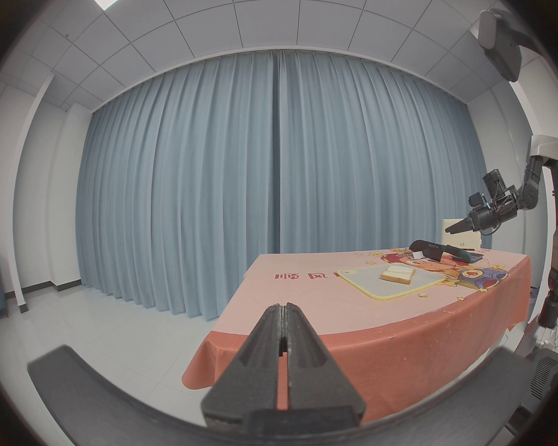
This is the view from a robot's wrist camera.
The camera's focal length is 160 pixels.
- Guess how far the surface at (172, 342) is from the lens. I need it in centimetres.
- 85.5cm.
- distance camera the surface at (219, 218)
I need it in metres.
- 1.225m.
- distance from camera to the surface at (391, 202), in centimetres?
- 124.0cm.
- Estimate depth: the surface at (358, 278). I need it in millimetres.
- 369mm.
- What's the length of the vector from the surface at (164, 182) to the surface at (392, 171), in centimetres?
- 204.2cm.
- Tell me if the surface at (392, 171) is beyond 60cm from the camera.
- Yes.
